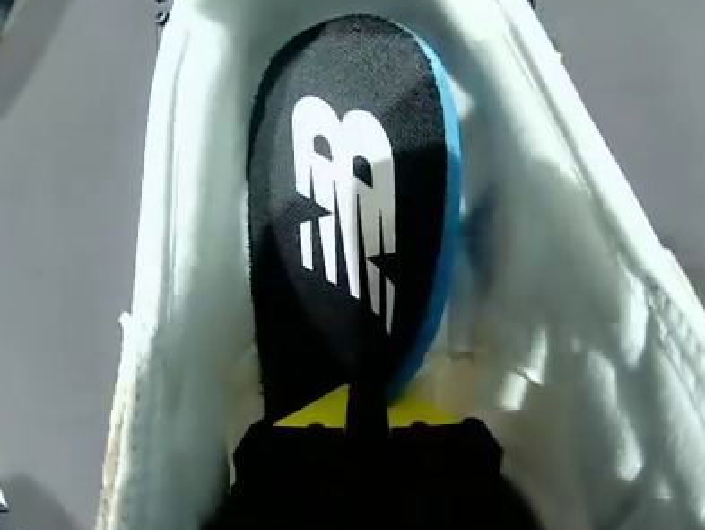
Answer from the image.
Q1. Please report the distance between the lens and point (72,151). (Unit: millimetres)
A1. 169 mm

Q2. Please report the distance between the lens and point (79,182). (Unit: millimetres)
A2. 166 mm

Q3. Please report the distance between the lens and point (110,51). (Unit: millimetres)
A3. 171 mm

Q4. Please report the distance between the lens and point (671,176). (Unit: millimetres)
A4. 120 mm

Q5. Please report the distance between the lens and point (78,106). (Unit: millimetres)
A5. 172 mm

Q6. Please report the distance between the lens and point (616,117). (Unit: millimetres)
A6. 125 mm

